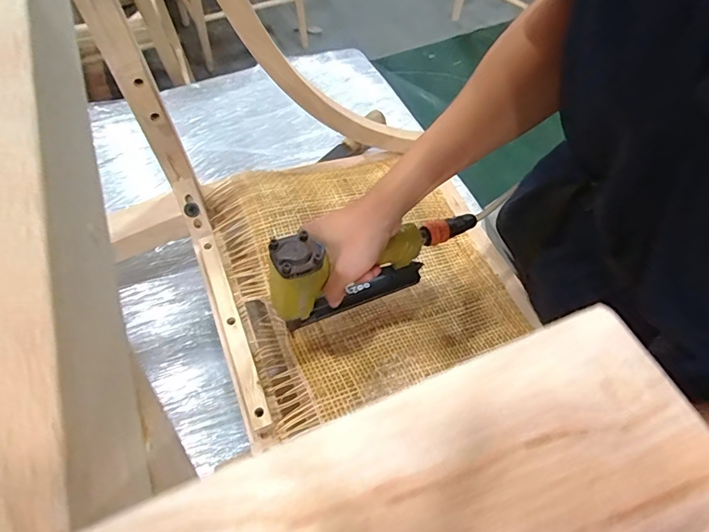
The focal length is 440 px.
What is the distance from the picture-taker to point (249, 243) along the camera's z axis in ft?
1.809

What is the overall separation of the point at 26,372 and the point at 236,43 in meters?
2.361

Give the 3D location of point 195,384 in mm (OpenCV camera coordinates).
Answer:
(-199, 149, 556)

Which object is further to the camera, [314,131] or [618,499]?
[314,131]

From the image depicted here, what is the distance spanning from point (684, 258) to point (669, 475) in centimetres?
23.7

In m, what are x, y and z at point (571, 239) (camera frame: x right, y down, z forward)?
(0.212, -0.026, 0.434)

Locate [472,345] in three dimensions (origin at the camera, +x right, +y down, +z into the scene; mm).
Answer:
(145, 98, 545)

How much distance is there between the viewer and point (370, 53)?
2609mm

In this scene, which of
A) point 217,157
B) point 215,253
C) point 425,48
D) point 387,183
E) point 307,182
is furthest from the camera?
point 425,48

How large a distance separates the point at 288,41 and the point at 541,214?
6.892 feet

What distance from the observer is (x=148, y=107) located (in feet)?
1.474

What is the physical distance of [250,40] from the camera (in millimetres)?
482

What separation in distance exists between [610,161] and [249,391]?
1.249 ft

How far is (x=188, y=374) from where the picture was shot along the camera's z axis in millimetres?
560

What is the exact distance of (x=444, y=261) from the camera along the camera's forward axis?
620mm

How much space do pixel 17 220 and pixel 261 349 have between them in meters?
0.402

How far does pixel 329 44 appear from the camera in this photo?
2284 millimetres

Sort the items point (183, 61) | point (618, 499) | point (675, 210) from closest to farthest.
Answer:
point (618, 499), point (675, 210), point (183, 61)

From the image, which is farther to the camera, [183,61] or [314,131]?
[183,61]

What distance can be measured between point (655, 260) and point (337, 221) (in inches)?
10.40

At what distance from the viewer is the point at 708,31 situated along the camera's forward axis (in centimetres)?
18.2

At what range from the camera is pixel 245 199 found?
57.3cm

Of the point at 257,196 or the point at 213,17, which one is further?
the point at 213,17
